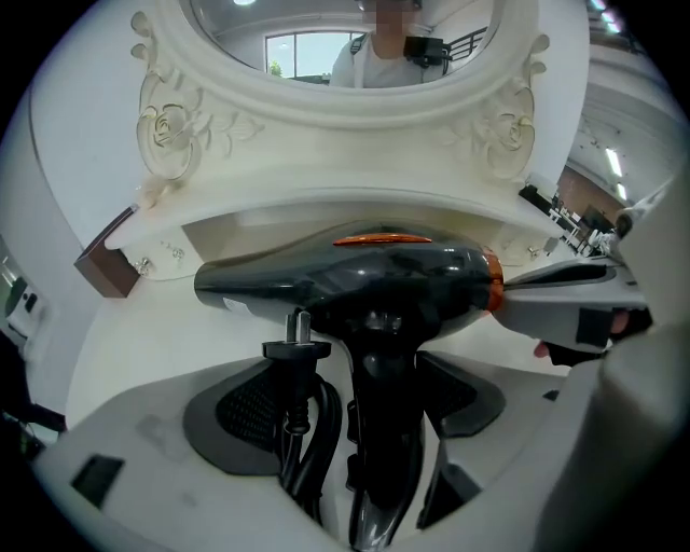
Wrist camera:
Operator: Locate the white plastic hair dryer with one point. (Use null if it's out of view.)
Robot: null
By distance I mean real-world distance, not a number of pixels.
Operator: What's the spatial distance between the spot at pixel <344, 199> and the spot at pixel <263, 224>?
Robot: 7.0 inches
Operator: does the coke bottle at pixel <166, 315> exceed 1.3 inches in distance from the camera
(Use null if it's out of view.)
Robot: null
